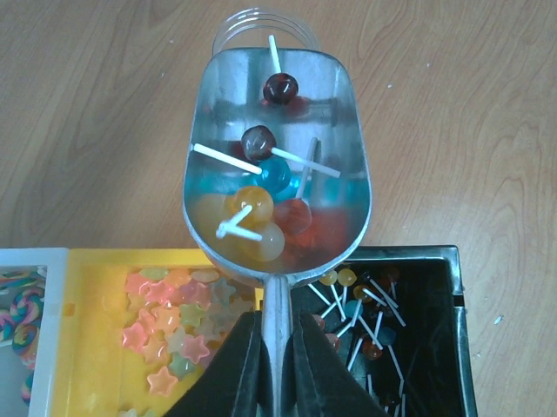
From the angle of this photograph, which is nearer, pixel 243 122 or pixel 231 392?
pixel 231 392

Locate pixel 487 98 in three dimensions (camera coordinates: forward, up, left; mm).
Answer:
(331, 110, -209)

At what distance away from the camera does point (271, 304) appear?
0.081 metres

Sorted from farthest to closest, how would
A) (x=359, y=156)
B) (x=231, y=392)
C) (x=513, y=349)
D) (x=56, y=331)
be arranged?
(x=513, y=349), (x=56, y=331), (x=359, y=156), (x=231, y=392)

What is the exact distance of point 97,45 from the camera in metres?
0.310

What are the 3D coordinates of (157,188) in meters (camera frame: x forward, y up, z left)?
(0.288, 0.019, 0.100)

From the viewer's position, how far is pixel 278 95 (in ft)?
0.432

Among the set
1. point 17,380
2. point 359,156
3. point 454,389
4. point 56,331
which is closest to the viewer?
point 359,156

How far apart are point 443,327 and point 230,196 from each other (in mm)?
182

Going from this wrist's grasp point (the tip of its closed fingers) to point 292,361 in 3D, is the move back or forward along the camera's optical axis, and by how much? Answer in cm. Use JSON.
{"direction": "back", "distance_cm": 2.2}

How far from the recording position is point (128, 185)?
28.7 cm

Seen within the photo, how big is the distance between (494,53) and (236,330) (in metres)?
0.397

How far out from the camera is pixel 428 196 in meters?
0.306

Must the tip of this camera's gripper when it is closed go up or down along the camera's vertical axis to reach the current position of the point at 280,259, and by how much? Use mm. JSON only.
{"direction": "up", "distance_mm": 19}

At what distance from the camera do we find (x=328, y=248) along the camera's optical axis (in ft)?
0.344

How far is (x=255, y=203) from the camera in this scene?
113 millimetres

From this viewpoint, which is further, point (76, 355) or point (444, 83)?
point (444, 83)

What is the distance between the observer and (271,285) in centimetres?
8.5

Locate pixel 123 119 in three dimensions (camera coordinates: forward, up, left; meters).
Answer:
(0.298, 0.080, 0.134)

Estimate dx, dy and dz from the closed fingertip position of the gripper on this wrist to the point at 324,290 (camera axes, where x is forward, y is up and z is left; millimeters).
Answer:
(183, -31, -39)

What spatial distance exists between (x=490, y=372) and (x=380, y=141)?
0.712ft

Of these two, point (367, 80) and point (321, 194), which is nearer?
point (321, 194)

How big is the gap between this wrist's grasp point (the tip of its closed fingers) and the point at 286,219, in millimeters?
38

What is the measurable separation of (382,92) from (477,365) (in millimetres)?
254

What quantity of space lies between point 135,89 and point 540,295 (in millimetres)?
404

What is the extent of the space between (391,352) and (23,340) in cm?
27.7

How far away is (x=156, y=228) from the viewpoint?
0.924 feet
